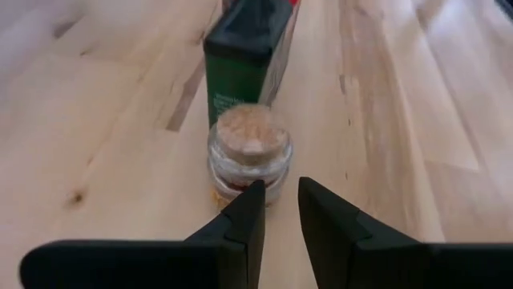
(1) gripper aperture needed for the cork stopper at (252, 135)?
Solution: 3cm.
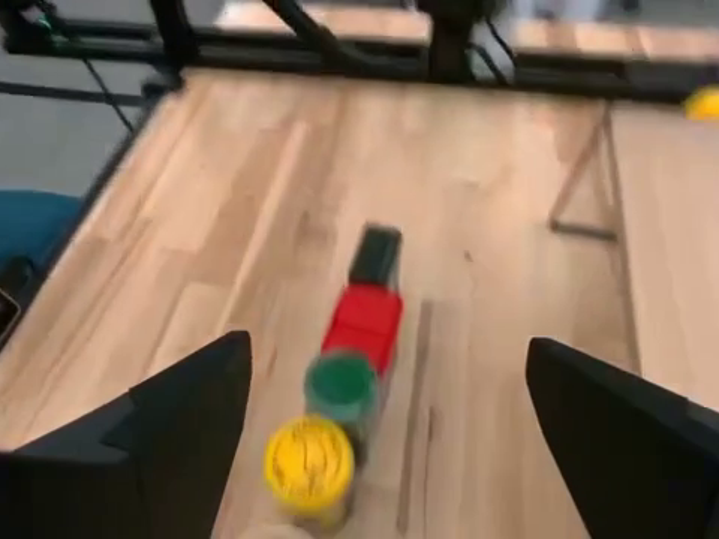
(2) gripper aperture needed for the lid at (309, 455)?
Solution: 5cm.
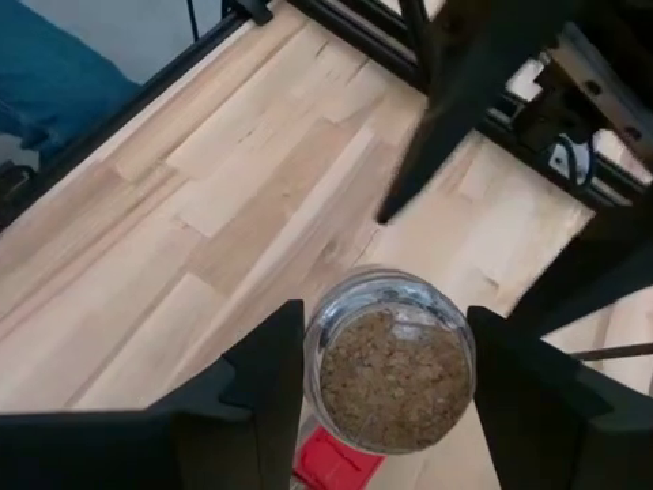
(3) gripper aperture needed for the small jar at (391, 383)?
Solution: 3cm.
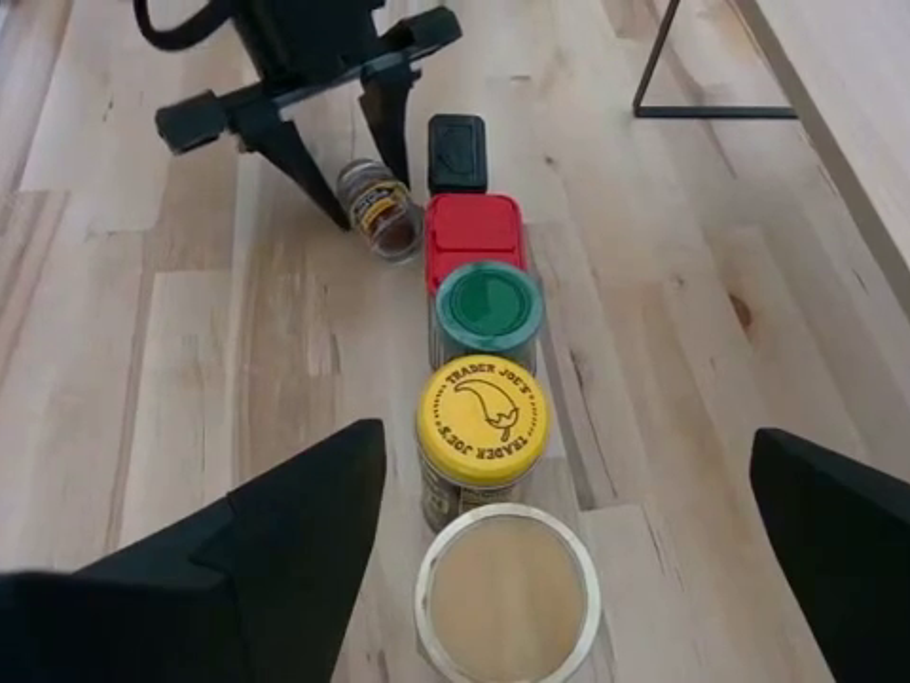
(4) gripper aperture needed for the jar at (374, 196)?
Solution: 4cm.
